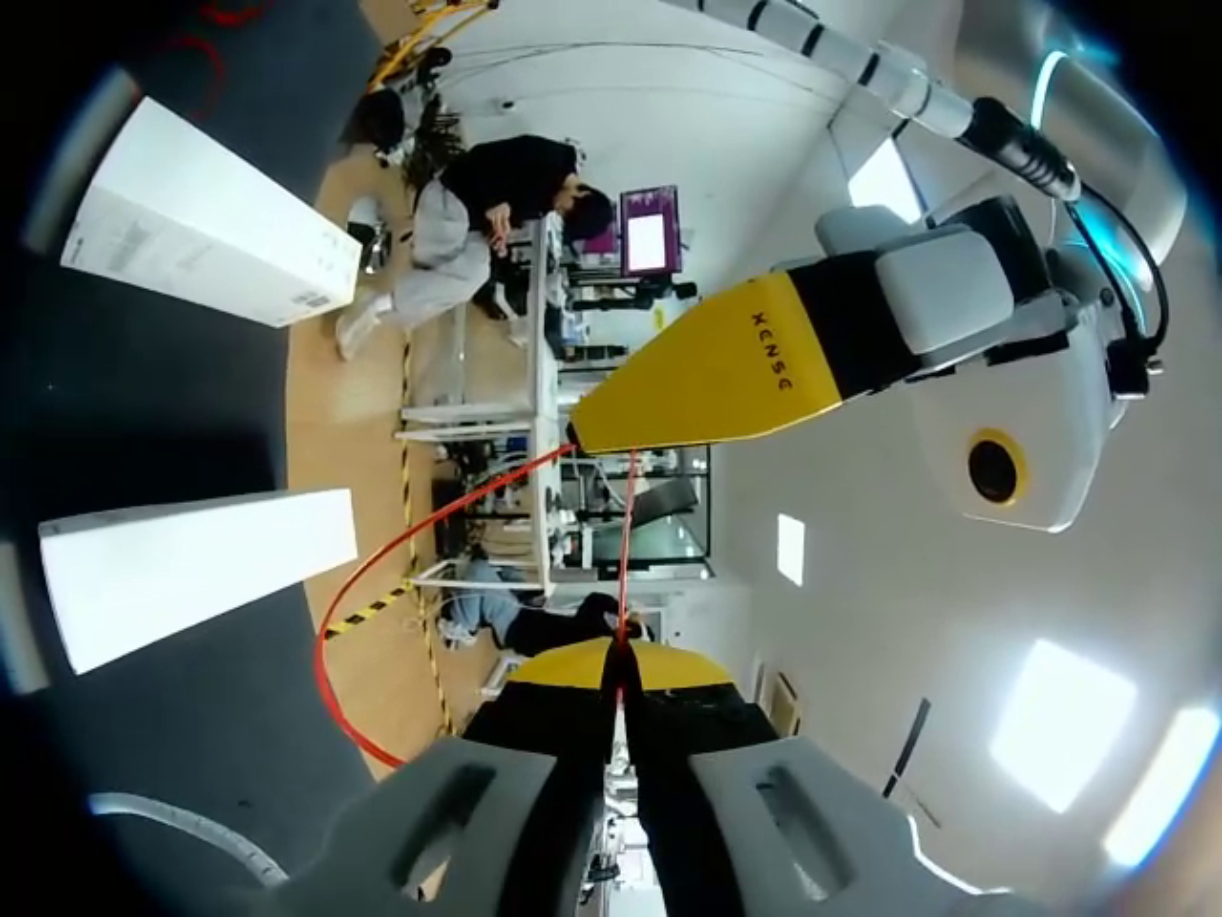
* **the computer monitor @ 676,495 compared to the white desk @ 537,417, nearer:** white desk
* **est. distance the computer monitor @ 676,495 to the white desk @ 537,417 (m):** 0.84
